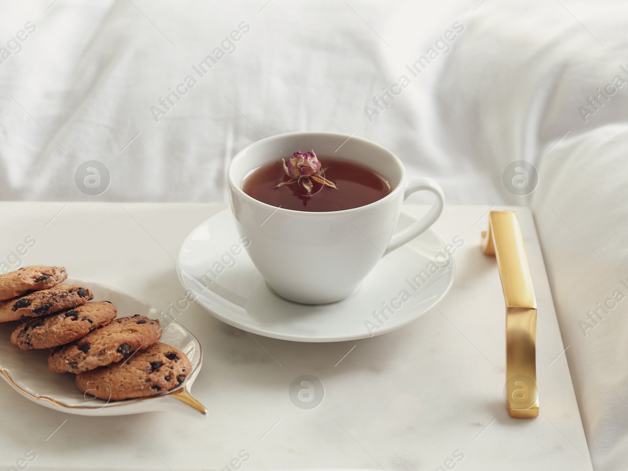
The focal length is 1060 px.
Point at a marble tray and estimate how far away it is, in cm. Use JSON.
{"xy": [238, 376], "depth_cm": 59.1}
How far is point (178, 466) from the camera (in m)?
0.543
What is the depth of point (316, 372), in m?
0.592
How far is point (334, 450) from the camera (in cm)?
55.0
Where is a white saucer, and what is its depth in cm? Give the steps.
Pixel: (303, 323)
Endpoints: (180, 279), (449, 289)
Span in pixels = √((449 − 180)² + (289 − 279)²) = 269 px
Actual span ≈ 15.7 cm
Distance from the camera = focal length × actual span / span in pixels = 1060 × 15.7 / 269 = 61.9 cm
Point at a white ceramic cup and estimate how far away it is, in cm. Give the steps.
Pixel: (328, 235)
Endpoints: (239, 233), (443, 202)
Span in pixels = √((443 − 239)² + (233 − 202)²) = 206 px
Actual span ≈ 11.4 cm
Distance from the camera = focal length × actual span / span in pixels = 1060 × 11.4 / 206 = 58.7 cm
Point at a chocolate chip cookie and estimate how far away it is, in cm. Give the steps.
Pixel: (137, 374)
Endpoints: (78, 389), (190, 361)
Span in pixels = √((190 − 78)² + (389 − 361)²) = 115 px
Actual span ≈ 5.8 cm
Distance from the camera = focal length × actual span / span in pixels = 1060 × 5.8 / 115 = 53.5 cm
